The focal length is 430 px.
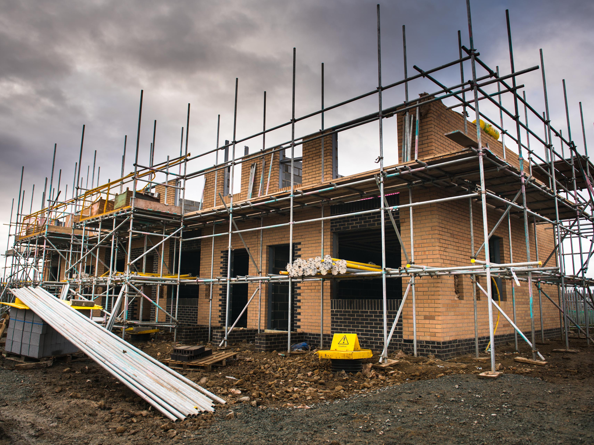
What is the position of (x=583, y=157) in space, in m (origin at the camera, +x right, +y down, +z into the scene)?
(7.77, -1.77, 11.84)

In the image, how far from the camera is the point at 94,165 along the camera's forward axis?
17.2m

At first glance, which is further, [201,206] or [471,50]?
[201,206]

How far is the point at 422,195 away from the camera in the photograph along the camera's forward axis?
29.9 feet

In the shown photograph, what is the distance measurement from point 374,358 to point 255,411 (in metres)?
3.49

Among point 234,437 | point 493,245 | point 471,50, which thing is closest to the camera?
point 234,437

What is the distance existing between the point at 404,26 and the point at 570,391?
729 centimetres

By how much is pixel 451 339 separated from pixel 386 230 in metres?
3.81

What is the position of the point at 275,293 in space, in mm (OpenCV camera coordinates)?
(-598, 1957, 11931)

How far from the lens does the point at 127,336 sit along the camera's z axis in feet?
41.3

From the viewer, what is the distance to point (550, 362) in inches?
319

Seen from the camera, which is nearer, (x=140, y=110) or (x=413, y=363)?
(x=413, y=363)

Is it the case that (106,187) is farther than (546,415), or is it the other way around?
(106,187)

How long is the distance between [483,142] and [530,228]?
14.1 ft

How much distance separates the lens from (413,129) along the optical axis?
9445 mm

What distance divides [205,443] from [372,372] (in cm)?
337

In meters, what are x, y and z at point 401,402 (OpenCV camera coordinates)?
(1.35, 2.31, 5.58)

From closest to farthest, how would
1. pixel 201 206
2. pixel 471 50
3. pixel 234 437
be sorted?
1. pixel 234 437
2. pixel 471 50
3. pixel 201 206

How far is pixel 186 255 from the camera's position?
15811 millimetres

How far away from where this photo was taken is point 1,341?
1238 cm

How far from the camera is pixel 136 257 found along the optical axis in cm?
1685

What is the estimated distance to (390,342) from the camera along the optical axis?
9071 mm

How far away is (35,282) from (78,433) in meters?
15.9
